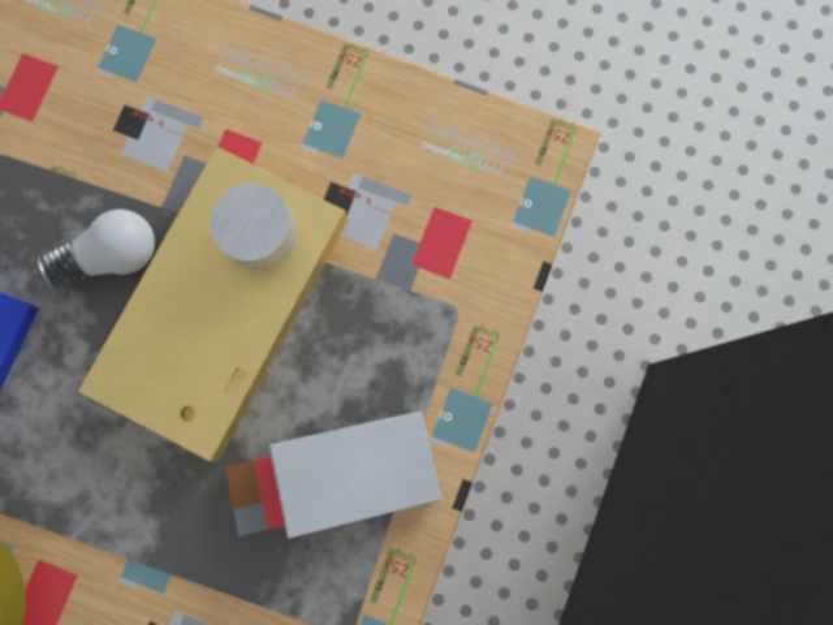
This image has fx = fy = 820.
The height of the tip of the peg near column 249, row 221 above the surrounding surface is 3.5 cm.
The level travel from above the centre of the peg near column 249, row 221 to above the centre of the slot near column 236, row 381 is 10.2 cm.
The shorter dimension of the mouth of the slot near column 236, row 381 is 0.9 cm.
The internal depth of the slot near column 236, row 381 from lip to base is 0.4 cm.
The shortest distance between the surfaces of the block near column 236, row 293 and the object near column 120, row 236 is 0.4 cm.
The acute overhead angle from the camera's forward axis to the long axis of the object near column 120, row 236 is 67°.
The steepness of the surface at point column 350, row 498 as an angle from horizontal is 13°.
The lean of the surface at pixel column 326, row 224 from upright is 90°.
